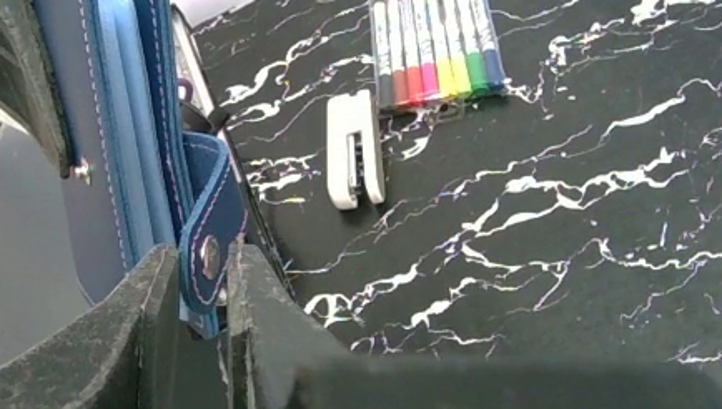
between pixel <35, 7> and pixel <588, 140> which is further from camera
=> Pixel <588, 140>.
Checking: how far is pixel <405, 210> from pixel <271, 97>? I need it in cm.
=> 18.8 centimeters.
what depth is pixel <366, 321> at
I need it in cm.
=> 51.9 centimeters.
